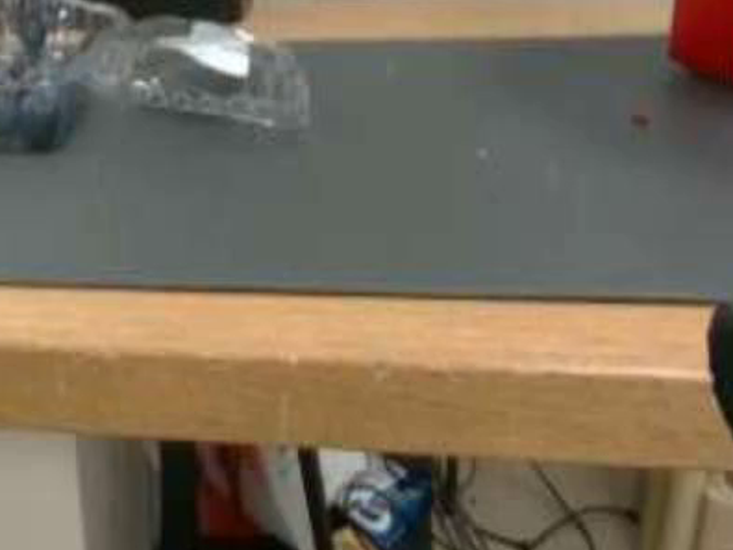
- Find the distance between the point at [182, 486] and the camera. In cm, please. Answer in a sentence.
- The camera sees the point at [182, 486] at a depth of 119.1 cm.
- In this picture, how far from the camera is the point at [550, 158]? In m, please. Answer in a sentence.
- In this image, the depth of the point at [550, 158] is roughly 0.407 m.
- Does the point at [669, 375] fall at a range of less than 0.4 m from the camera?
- yes
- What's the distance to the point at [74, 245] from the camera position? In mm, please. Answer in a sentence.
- Along the camera's viewing axis, the point at [74, 245] is 319 mm out.
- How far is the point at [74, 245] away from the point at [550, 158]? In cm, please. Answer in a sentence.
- distance from the point at [74, 245] to the point at [550, 158] is roughly 20.7 cm
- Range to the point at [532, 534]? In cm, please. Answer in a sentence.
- From the lens, the point at [532, 534] is about 157.6 cm away.
